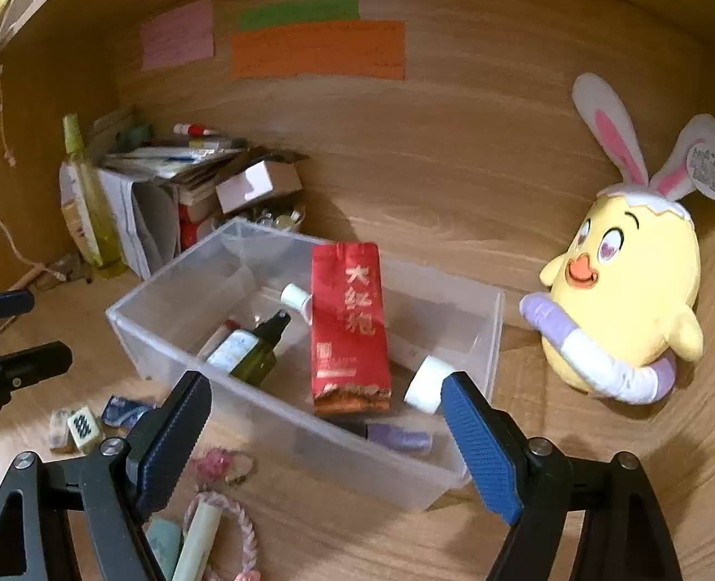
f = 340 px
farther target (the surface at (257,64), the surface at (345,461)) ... The surface at (257,64).
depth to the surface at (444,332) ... 30 cm.
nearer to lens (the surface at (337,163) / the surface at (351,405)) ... The surface at (351,405).
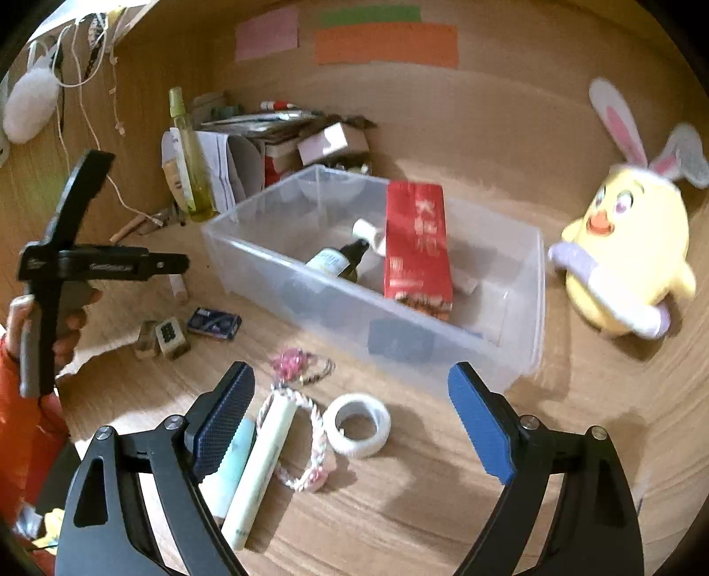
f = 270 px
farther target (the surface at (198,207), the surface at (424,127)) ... The surface at (198,207).
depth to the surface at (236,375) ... 10 cm.
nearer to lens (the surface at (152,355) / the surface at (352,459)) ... The surface at (352,459).
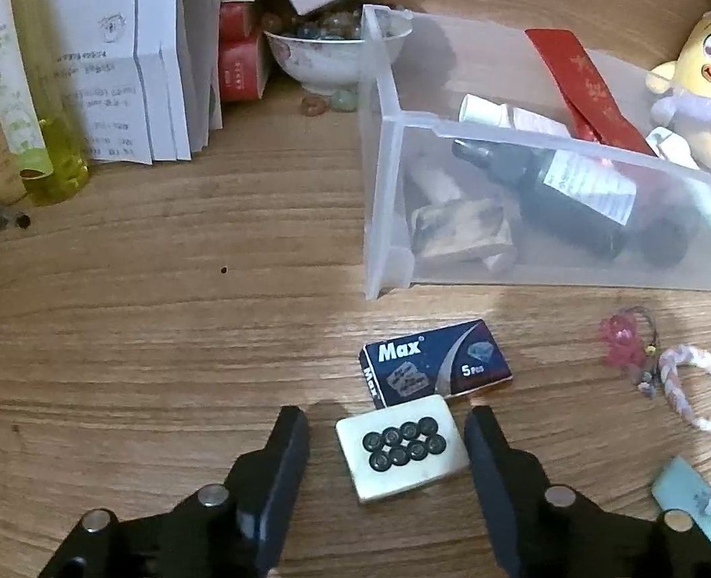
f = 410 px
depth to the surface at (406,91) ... 25 cm.
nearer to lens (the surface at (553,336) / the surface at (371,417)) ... The surface at (371,417).
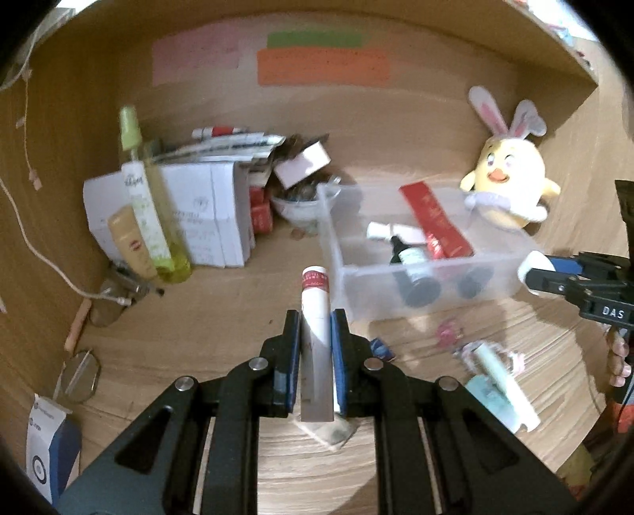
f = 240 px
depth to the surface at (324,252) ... 29 cm.
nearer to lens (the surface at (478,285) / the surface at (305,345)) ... The surface at (305,345).
